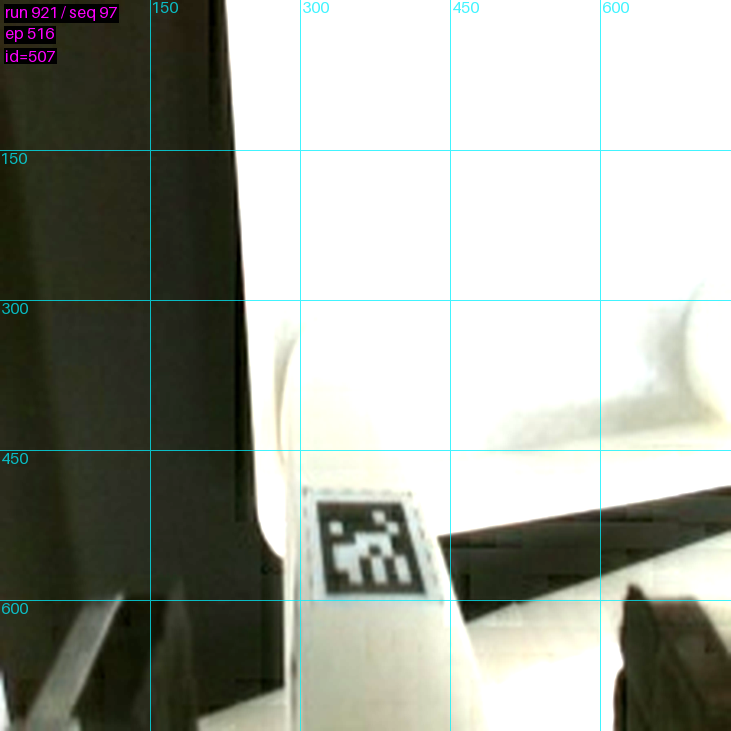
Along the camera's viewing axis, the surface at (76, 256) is 183mm out.
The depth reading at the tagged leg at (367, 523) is 112mm.
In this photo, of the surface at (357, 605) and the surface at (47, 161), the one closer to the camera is the surface at (357, 605).
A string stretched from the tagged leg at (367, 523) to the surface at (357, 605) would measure 17mm.
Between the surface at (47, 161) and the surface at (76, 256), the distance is 20mm.
